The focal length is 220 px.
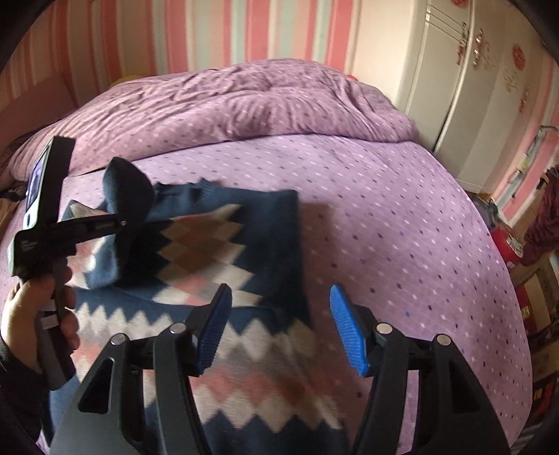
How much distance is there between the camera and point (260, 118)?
54.5 cm

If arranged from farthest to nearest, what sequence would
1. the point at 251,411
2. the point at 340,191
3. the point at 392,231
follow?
1. the point at 340,191
2. the point at 392,231
3. the point at 251,411

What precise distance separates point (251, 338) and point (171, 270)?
0.519 feet

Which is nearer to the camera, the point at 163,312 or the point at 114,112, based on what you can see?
the point at 163,312

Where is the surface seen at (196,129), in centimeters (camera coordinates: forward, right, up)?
(51.2, -22.7, 27.3)

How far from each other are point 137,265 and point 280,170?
355mm

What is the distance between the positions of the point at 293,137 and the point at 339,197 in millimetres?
279

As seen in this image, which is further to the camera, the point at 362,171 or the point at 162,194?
the point at 362,171

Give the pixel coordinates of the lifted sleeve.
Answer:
(128, 186)

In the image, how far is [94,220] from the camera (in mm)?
129

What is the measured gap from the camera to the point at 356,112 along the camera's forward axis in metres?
0.593

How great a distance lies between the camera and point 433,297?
288 millimetres

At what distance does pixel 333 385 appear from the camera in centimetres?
21.6

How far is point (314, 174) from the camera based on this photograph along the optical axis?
47.1cm

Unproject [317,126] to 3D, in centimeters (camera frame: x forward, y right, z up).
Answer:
(57.0, 10.9, 30.0)

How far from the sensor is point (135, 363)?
54 mm

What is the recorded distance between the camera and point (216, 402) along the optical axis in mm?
186

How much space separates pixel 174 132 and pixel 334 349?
2.001 ft
